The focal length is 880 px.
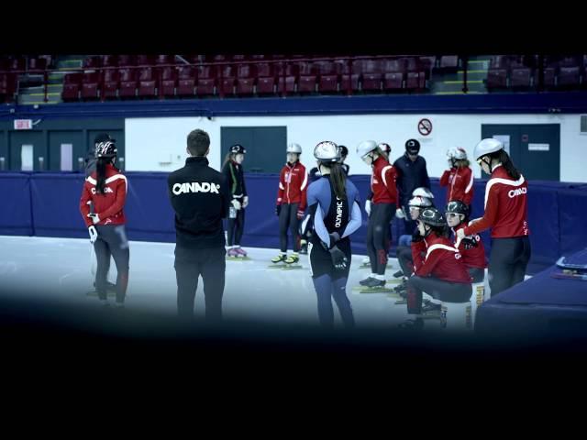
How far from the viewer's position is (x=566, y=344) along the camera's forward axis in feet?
16.1

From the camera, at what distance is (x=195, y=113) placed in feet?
72.8

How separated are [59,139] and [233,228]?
12274 mm

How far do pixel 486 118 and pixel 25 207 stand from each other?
32.7 ft

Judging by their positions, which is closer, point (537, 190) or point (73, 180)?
point (537, 190)

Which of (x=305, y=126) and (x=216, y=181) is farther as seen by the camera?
(x=305, y=126)

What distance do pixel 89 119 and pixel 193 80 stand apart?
3150 millimetres

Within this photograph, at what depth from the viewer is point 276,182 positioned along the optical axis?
15930mm

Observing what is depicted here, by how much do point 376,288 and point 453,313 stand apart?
6.17ft

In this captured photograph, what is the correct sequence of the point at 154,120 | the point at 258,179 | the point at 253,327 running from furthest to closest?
1. the point at 154,120
2. the point at 258,179
3. the point at 253,327

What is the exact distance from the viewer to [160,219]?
16.9m

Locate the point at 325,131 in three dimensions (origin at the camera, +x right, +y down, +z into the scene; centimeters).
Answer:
(75, -211, 2091)

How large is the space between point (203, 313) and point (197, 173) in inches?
100

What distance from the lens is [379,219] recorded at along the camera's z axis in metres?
11.1

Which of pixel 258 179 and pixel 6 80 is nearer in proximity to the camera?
pixel 258 179

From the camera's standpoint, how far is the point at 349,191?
7484 mm

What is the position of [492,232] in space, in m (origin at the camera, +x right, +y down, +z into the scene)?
(1.75, 0.11, 7.69)

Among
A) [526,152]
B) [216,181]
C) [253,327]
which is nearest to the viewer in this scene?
[216,181]

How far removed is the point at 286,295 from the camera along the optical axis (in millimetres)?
10531

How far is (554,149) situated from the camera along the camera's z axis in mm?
18750

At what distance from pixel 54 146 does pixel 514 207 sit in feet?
63.5

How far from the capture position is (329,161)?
7.28m

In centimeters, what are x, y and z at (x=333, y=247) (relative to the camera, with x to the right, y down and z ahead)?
(33, 22, 729)
